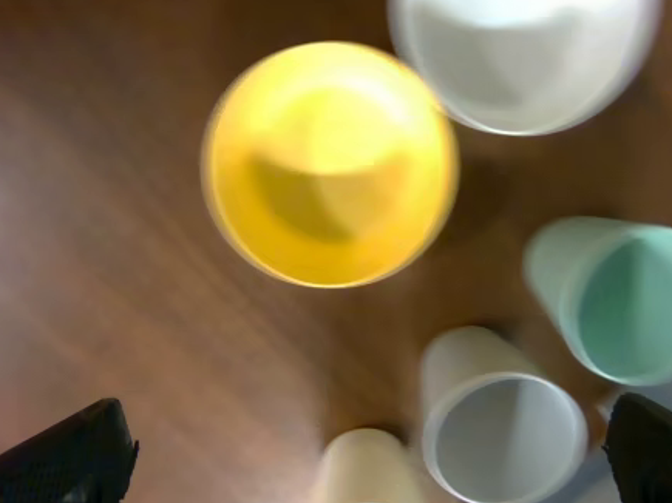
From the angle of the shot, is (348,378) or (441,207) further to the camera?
(348,378)

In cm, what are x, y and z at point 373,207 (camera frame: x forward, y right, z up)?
(29.5, 2.2, 2.6)

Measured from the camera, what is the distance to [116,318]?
0.320m

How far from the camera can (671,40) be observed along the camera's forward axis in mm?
275

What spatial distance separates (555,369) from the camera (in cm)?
32.8

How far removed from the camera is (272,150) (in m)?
0.290

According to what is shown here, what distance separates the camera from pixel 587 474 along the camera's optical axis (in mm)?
340

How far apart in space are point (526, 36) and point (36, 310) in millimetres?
330

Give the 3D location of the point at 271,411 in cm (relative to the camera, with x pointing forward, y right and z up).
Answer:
(33.5, -4.2, -10.5)

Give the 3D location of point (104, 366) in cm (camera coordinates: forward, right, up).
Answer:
(32.8, -14.5, -7.3)

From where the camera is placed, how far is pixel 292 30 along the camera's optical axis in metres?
0.277

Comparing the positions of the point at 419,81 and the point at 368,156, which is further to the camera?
the point at 368,156

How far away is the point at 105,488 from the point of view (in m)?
0.090

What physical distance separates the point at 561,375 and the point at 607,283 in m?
0.098

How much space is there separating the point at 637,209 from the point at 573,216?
4.2cm

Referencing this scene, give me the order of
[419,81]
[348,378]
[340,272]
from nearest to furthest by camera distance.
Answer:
[419,81] → [340,272] → [348,378]

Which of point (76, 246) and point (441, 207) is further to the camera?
point (76, 246)

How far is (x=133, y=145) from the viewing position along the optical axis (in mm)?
293

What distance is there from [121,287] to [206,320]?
5.4 cm

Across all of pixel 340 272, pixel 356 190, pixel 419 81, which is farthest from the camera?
pixel 356 190

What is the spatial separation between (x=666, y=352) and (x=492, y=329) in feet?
0.349

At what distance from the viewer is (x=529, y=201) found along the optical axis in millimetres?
299

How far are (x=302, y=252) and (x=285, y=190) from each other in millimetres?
38
